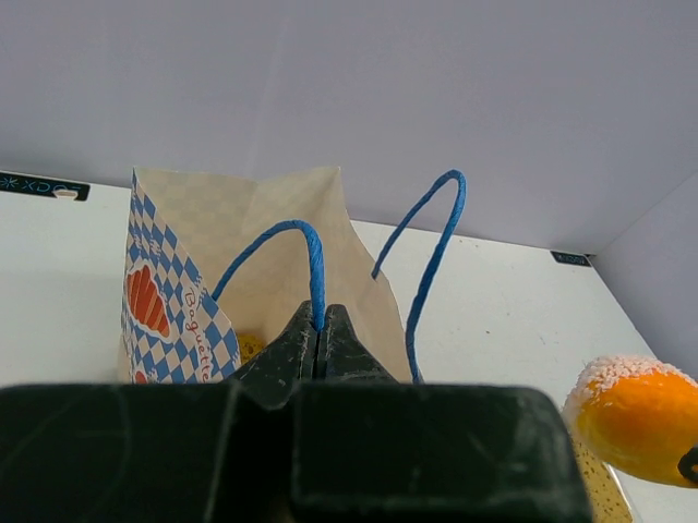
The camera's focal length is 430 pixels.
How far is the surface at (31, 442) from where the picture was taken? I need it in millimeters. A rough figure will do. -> 32 mm
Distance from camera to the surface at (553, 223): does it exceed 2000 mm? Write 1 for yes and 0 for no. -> 0
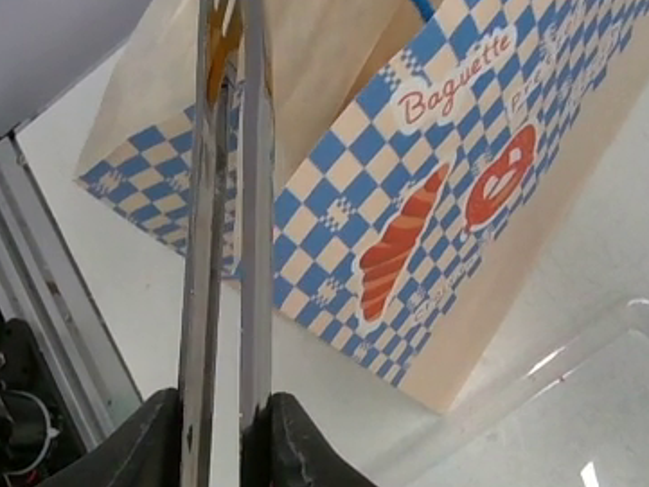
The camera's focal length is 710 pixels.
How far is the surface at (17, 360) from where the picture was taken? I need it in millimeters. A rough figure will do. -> 561 mm
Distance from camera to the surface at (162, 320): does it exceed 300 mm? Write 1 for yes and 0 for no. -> 1
